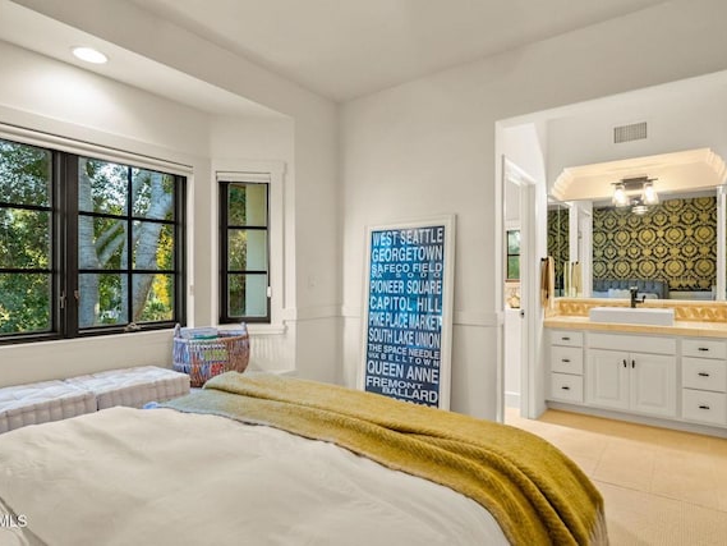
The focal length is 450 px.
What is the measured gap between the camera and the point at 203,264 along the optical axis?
10.9 ft

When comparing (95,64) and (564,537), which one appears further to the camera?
(95,64)

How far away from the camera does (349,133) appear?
3730 mm

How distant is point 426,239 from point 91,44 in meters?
2.25

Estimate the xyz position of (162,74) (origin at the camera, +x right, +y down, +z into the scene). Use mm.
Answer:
(-1197, -1184, 2721)

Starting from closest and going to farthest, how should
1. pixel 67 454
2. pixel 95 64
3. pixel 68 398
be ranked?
pixel 67 454 → pixel 68 398 → pixel 95 64

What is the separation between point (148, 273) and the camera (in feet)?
10.3

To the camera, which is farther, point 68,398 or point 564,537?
point 68,398

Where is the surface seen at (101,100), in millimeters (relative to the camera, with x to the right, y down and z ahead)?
(-1580, -1043, 2765)

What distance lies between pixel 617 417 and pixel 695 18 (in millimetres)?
2960

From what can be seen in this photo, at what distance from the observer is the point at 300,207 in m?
3.47

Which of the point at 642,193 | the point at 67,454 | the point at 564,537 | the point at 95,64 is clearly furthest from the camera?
the point at 642,193

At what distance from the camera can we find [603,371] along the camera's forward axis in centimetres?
370

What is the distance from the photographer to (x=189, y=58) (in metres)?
2.72

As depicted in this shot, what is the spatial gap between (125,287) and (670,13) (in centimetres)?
360

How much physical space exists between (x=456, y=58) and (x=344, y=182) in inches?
51.3

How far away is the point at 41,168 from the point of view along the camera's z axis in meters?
2.62

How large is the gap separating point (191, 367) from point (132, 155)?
55.5 inches

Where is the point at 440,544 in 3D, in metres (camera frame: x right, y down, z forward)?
(0.16, 0.56, 0.92)

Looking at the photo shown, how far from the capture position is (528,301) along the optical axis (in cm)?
381

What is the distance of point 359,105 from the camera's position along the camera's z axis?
3.67 meters

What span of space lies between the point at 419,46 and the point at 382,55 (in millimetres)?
263

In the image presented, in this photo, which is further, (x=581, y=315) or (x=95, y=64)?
(x=581, y=315)
